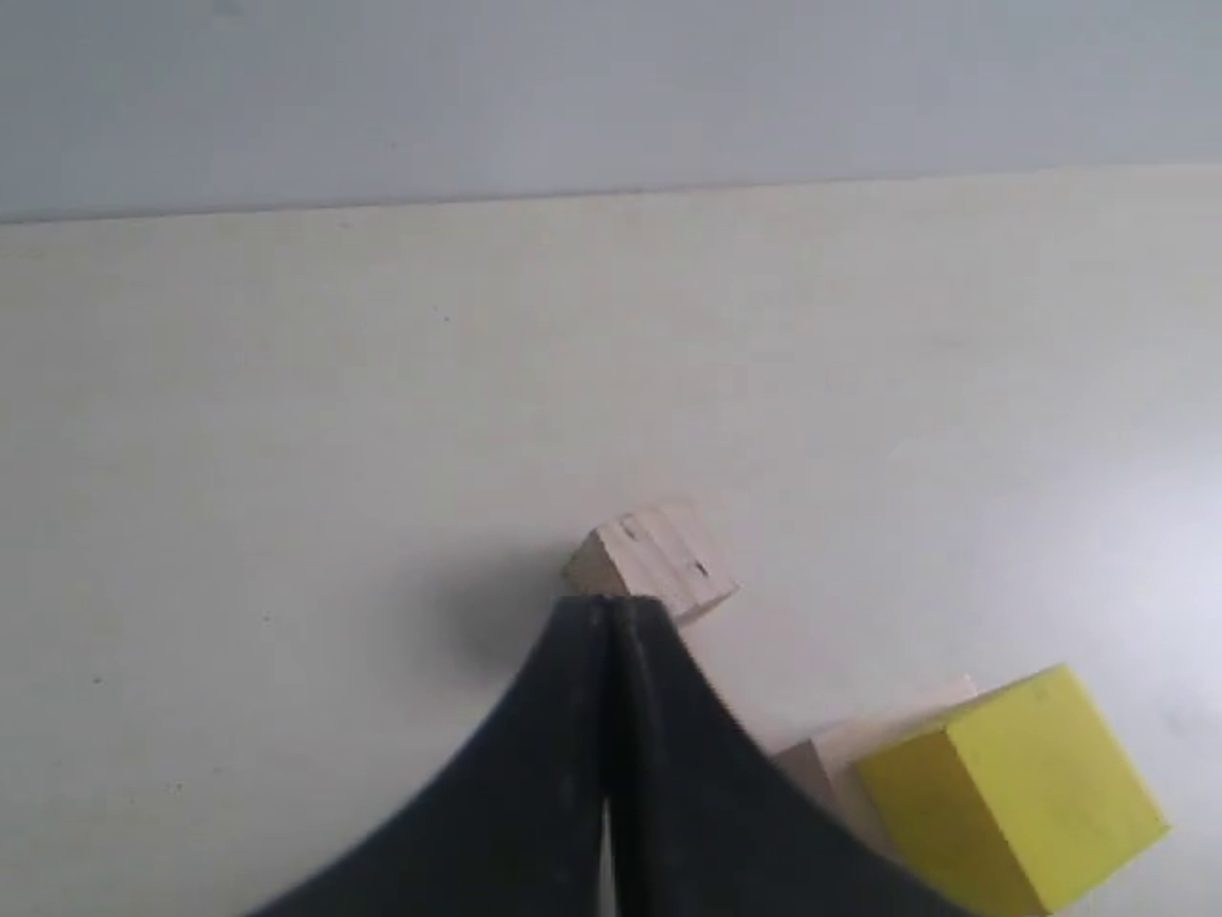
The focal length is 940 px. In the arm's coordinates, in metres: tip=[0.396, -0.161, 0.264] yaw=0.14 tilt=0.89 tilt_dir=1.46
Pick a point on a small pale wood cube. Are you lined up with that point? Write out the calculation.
Small pale wood cube: at (655, 553)
Spot straight below the gripper: (385, 839)
Offset right in the picture: about 0.097 m
Offset up in the picture: about 0.112 m
Picture right, in the arm's axes = (cos(yaw), sin(yaw)) = (cos(0.14), sin(0.14)) = (0.990, 0.140)
Picture up, in the arm's axes = (-sin(yaw), cos(yaw)) = (-0.140, 0.990)
Move = offset right * picture right + offset up * picture up = 0.097 * (0.990, 0.140) + 0.112 * (-0.140, 0.990) = (0.080, 0.124) m
Target = tip + move = (0.396, -0.161) + (0.080, 0.124) = (0.476, -0.037) m
Distance to move = sqrt(0.080^2 + 0.124^2) = 0.148 m
Lined up (within 0.02 m)? 0.148 >= 0.02, so no
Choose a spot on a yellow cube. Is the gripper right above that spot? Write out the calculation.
Yellow cube: at (1012, 801)
Spot straight below the gripper: (385, 839)
Offset right in the picture: about 0.179 m
Offset up in the picture: about 0.007 m
Picture right, in the arm's axes = (cos(yaw), sin(yaw)) = (cos(0.14), sin(0.14)) = (0.990, 0.140)
Picture up, in the arm's axes = (-sin(yaw), cos(yaw)) = (-0.140, 0.990)
Move = offset right * picture right + offset up * picture up = 0.179 * (0.990, 0.140) + 0.007 * (-0.140, 0.990) = (0.176, 0.032) m
Target = tip + move = (0.396, -0.161) + (0.176, 0.032) = (0.572, -0.129) m
Distance to move = sqrt(0.176^2 + 0.032^2) = 0.179 m
Lined up (within 0.02 m)? 0.179 >= 0.02, so no
